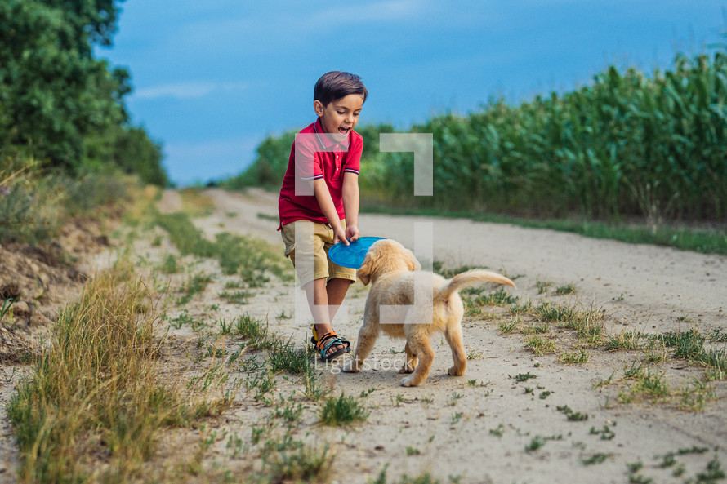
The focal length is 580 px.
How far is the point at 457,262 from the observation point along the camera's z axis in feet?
26.7

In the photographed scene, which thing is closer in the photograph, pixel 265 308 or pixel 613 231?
pixel 265 308

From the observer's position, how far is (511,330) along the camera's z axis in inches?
199

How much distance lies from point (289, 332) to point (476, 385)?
2.21 metres

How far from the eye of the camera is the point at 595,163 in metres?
12.4

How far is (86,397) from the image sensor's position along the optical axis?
336cm

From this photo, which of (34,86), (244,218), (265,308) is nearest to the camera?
(265,308)

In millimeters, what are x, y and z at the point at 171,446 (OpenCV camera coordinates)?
(-980, 1041, 2953)

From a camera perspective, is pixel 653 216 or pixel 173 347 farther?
pixel 653 216

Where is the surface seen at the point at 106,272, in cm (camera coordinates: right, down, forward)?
(-317, 37, 715)

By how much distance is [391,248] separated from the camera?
415 cm

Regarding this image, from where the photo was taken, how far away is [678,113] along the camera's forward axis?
1153 centimetres

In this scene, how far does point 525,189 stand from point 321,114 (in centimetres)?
1138

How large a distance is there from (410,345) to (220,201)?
25169 mm

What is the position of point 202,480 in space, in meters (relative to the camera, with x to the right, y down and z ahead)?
(-0.72, 1.07, 2.60)

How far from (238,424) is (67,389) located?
1.11m

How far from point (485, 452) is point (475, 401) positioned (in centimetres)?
66

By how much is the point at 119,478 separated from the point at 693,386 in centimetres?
319

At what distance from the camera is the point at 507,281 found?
345cm

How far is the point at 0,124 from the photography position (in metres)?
14.3

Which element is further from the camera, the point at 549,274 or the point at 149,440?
the point at 549,274

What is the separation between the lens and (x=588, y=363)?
4098 millimetres

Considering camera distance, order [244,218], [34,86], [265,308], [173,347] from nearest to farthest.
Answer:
[173,347] → [265,308] → [34,86] → [244,218]
